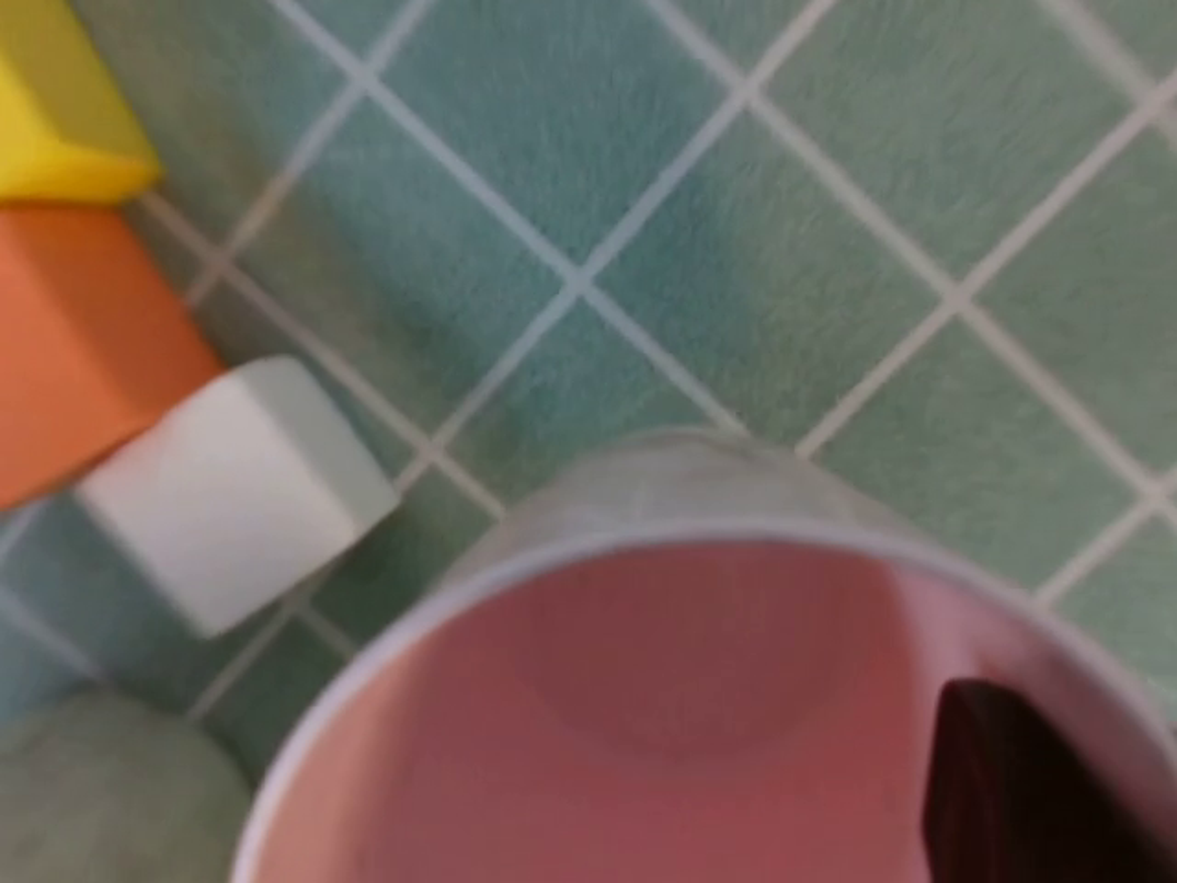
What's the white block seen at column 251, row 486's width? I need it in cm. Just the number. 3.9
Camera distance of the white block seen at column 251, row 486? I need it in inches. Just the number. 6.6
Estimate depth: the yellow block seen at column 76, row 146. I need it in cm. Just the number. 16.2
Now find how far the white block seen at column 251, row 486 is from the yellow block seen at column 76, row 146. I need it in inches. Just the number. 2.2
